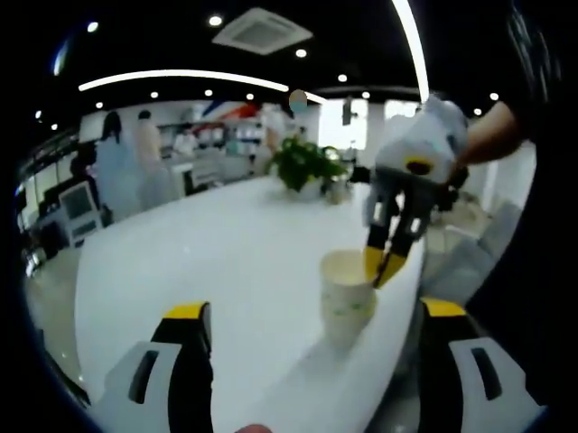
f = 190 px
real distance the spot at pixel (262, 244) to the spot at pixel (312, 111) = 250.7 inches
Euclidean the spot at pixel (394, 90)–the spot at pixel (450, 137) = 206.9 inches
the spot at pixel (159, 207)-the spot at pixel (178, 112) closer to camera = the spot at pixel (159, 207)
viewer distance to the spot at pixel (450, 137) = 4.7 inches
depth gap the spot at pixel (271, 204) vs the spot at pixel (262, 244) = 12.8 inches
farther from camera (the spot at pixel (312, 111) vs the spot at pixel (394, 90)) = the spot at pixel (312, 111)
